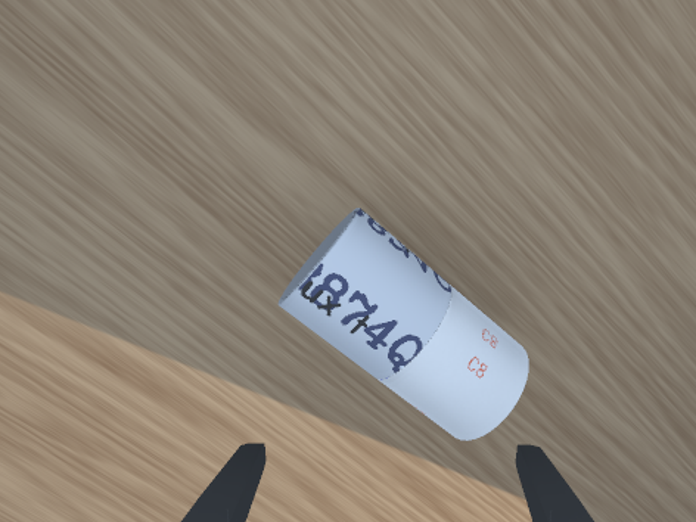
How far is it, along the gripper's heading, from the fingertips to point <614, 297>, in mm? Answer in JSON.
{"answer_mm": 28}
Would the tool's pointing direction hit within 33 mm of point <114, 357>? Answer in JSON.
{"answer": false}
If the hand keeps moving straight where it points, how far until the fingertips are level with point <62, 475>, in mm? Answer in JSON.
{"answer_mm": 24}
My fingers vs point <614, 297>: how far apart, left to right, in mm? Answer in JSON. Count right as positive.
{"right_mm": 56}
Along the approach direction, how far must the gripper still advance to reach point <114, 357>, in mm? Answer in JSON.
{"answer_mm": 25}
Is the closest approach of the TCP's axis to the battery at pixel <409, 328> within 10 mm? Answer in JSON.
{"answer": false}
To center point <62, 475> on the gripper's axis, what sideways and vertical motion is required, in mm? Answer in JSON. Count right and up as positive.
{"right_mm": -90, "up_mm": -27}
